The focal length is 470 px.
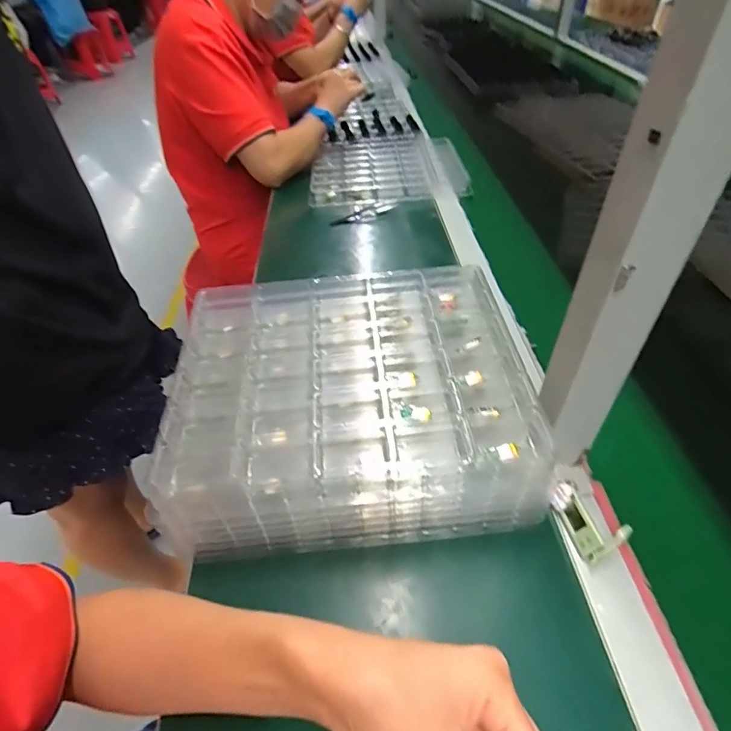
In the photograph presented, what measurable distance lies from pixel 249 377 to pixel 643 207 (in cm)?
30.9

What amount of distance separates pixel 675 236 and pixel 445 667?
0.260 meters

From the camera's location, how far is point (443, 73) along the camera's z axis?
4.243 ft

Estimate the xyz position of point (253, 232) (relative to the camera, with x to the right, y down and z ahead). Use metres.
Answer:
(-0.240, -0.285, 0.999)

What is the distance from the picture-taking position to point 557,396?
365 millimetres

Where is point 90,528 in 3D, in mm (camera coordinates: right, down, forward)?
(-419, 247, 708)

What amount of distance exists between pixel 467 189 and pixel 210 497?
2.303 ft

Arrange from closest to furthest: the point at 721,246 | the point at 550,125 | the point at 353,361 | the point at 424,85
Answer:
the point at 353,361, the point at 721,246, the point at 550,125, the point at 424,85

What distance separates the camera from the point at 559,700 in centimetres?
33.5

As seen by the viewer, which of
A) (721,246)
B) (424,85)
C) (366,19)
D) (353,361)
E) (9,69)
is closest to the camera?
(353,361)

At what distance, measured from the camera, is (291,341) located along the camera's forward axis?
44.8cm

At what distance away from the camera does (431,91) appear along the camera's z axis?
1.284 meters

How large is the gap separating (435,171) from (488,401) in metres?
0.613

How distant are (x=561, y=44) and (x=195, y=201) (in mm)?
1529

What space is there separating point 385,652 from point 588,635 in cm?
20.7

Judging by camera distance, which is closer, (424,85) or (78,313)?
(78,313)

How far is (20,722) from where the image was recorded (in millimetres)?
243

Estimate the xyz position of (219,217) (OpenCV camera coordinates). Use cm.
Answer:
(-31.6, -32.0, 100.6)

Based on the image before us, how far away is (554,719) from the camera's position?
1.090 ft

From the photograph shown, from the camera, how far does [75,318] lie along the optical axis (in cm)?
56.2

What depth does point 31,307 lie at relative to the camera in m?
0.520

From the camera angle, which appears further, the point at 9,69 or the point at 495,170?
the point at 495,170

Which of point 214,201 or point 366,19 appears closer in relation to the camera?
point 214,201
